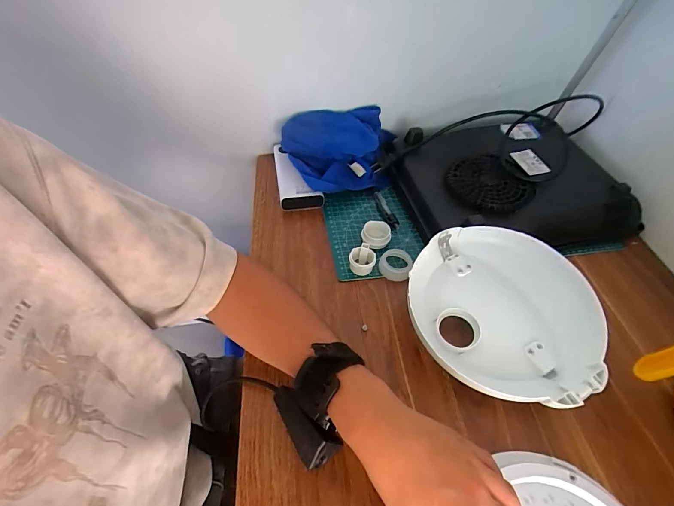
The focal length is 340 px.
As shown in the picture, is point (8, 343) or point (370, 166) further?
point (370, 166)

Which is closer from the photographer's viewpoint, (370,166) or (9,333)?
(9,333)

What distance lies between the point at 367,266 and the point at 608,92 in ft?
1.68

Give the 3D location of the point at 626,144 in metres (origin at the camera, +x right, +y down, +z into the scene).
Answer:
(0.524, -0.197, 0.615)

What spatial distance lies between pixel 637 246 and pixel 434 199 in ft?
1.05

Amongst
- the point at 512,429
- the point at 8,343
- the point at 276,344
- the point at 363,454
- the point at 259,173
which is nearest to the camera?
the point at 8,343

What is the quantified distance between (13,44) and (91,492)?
0.91 m

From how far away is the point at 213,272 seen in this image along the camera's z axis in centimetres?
31.8

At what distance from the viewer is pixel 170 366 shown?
0.35 meters

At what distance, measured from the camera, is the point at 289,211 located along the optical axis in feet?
1.73

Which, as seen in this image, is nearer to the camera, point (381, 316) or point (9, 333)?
point (9, 333)

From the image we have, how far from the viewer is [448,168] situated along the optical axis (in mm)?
518

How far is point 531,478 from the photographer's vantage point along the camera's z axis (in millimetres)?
306

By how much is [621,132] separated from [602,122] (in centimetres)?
4.2

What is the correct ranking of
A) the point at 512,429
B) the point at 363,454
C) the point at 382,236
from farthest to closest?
the point at 382,236 → the point at 512,429 → the point at 363,454

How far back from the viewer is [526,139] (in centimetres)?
57.9

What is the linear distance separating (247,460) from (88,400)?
0.14 meters

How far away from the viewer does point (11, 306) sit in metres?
0.20

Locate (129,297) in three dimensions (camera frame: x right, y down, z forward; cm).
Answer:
(-17.5, 3.8, 28.6)

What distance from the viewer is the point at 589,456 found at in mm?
333

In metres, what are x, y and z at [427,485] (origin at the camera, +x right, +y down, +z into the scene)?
(0.063, 0.162, 0.238)

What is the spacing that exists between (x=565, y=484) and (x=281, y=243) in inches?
15.86

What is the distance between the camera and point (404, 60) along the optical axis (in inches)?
20.63
